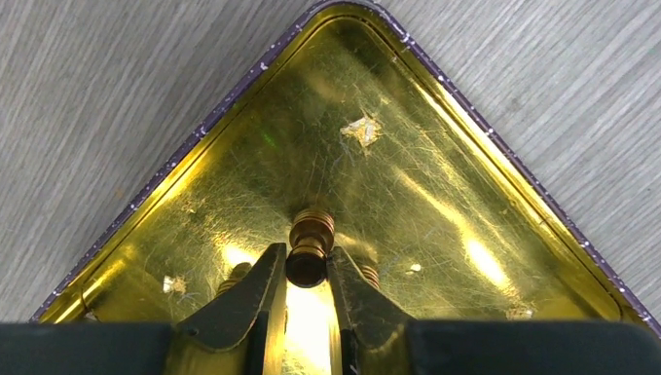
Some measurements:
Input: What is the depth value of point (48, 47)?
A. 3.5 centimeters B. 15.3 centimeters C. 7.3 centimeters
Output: B
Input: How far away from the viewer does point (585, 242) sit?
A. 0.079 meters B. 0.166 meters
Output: B
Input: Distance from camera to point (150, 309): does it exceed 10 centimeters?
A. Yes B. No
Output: A
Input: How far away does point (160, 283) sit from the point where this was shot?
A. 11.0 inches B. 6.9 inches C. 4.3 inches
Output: B
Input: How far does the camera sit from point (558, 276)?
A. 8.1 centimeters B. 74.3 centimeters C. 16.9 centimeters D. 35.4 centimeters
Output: C
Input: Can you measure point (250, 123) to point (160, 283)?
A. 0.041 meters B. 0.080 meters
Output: B
